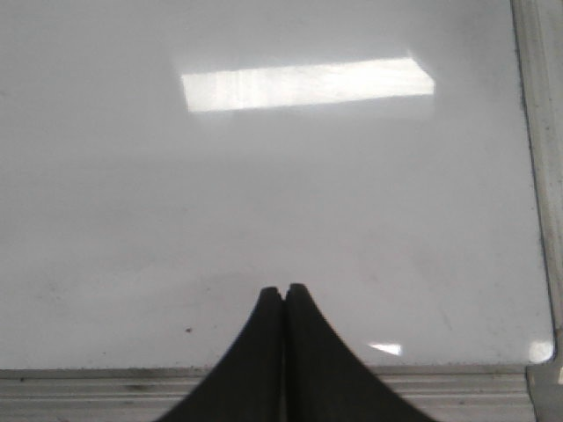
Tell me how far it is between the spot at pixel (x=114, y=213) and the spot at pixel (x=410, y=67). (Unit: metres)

The Euclidean distance from the spot at pixel (x=114, y=213) to the spot at pixel (x=410, y=67) measures 0.122 metres.

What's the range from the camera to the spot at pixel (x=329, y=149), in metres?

The camera's distance to the spot at pixel (x=329, y=149) comes out to 0.158 metres.

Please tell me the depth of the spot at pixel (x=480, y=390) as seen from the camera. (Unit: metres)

The distance from the camera to the spot at pixel (x=480, y=390) is 0.139 metres.

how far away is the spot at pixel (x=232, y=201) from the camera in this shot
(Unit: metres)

Seen from the camera, the spot at pixel (x=232, y=201) lies at a depth of 0.156 metres.

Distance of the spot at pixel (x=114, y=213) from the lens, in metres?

Relative to the camera, the spot at pixel (x=114, y=213) sits at a depth of 0.158 metres.

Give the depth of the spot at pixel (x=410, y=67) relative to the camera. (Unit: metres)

The estimated depth of the spot at pixel (x=410, y=67) from the camera is 0.163 metres.

